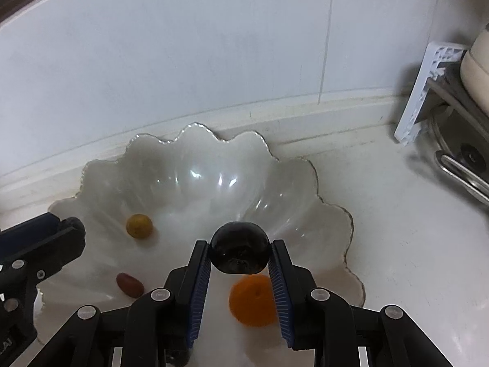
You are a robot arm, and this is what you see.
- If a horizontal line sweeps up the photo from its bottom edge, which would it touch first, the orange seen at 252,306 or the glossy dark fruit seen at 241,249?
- The orange.
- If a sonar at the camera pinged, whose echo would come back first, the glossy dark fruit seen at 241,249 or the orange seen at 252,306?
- The glossy dark fruit.
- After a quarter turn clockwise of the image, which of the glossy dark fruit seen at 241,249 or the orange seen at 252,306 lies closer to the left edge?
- The orange.
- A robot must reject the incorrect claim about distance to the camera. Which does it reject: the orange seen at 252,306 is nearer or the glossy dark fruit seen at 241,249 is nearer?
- The orange is nearer.
